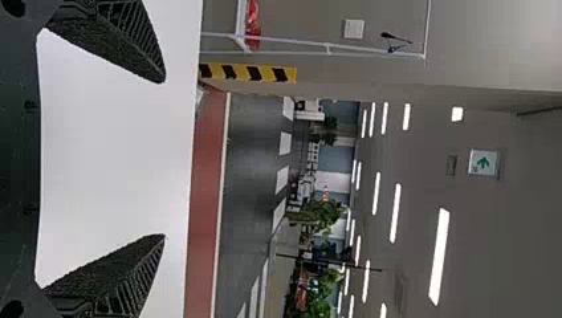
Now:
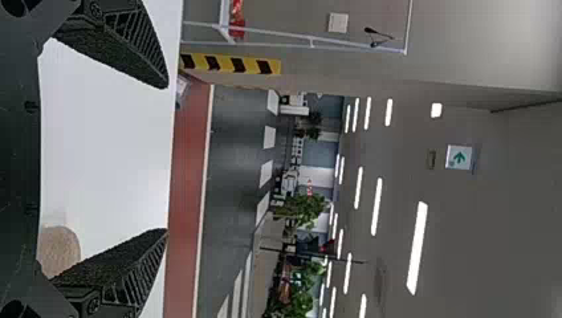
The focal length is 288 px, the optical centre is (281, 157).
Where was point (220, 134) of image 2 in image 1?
[237, 141]
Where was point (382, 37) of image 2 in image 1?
[400, 42]
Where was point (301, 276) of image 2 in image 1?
[318, 283]
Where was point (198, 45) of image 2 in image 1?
[214, 55]
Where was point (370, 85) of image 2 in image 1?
[387, 90]
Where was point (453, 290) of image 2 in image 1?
[479, 302]
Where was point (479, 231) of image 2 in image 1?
[506, 240]
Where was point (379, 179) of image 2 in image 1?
[398, 185]
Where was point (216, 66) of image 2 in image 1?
[233, 75]
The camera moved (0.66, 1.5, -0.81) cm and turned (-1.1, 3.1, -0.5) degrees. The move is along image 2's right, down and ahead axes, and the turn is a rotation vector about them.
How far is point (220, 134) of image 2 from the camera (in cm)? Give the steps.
Match in image 1: (237, 141)
Lens distortion: small
With the camera's turn undone = (237, 141) rotated by (1.1, -3.1, 0.5) degrees = (221, 135)
Shift in x = 221 - 220 = 1 px, too small to triangulate
Estimated depth ≈ 361.7 cm
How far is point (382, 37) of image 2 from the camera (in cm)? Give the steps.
Match in image 1: (400, 42)
Lens distortion: small
With the camera's turn undone = (400, 42) rotated by (1.1, -3.1, 0.5) degrees = (384, 39)
Shift in x = 384 - 382 = 2 px, too small to triangulate
Estimated depth ≈ 190.2 cm
